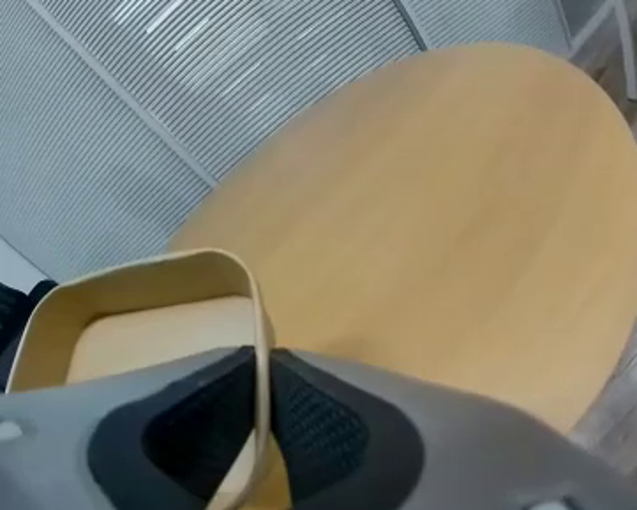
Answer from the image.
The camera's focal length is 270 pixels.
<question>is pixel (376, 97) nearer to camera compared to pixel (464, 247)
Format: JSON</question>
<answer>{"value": false}</answer>
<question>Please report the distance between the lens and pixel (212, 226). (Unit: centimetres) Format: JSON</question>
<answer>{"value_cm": 66}</answer>
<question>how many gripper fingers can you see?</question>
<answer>two of them</answer>
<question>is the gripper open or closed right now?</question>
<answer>it's closed, with its fingertips pinched together around a thin edge.</answer>
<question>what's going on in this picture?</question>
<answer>a gray and black gripper is holding the rim of a tan container with rounded corners, near a rounded wooden table in front of ribbed gray panels.</answer>
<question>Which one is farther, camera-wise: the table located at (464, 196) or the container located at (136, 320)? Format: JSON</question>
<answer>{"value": "table"}</answer>
